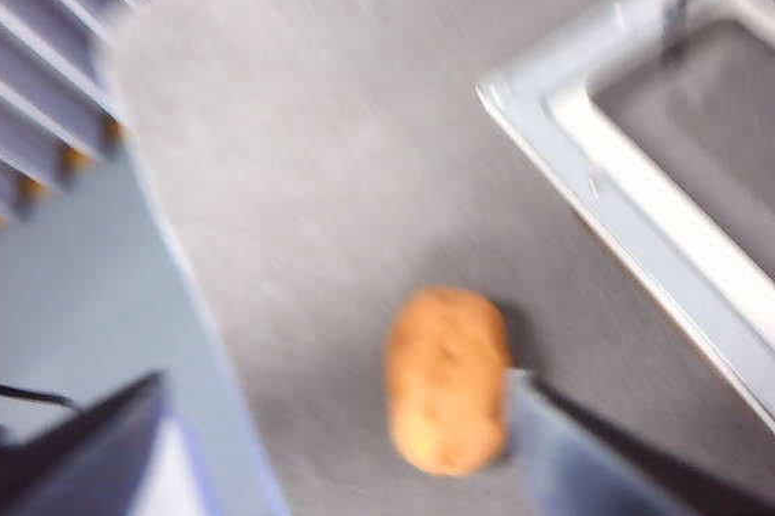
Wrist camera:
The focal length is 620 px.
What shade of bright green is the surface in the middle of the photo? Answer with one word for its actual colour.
Grey
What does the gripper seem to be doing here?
It seems to be picking up or putting down a roundish food item on a grey surface.
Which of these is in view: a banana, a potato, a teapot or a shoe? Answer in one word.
Potato
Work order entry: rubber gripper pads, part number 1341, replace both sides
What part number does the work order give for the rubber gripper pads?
The work order gives part number 1341 for the rubber gripper pads.
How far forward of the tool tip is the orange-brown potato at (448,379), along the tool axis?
13.2 cm.
